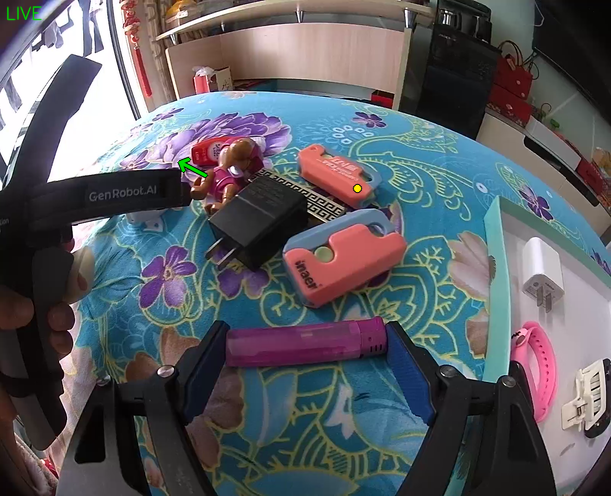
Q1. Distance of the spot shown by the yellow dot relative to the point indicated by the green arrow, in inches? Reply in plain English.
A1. ~7.5 inches

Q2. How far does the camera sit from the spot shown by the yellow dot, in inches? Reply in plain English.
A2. Close to 6.2 inches.

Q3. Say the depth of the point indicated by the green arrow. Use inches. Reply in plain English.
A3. Its depth is about 8.4 inches.

